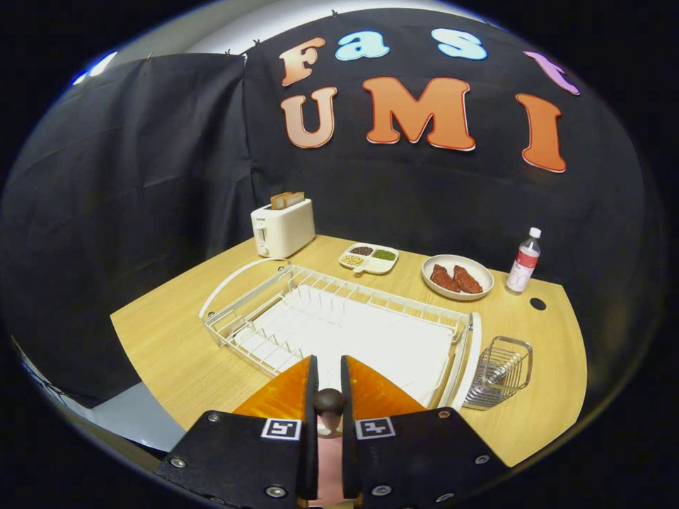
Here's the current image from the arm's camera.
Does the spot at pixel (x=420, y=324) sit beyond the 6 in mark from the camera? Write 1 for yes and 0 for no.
1
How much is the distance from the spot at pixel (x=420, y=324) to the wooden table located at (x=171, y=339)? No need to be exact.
20 in
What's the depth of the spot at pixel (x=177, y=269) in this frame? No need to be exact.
36 in
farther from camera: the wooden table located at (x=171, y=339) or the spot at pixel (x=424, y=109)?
The spot at pixel (x=424, y=109)
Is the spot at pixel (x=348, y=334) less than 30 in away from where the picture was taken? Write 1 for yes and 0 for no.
1
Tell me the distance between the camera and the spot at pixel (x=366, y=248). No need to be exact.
29 in
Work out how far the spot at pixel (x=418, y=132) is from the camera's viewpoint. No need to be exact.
23 in
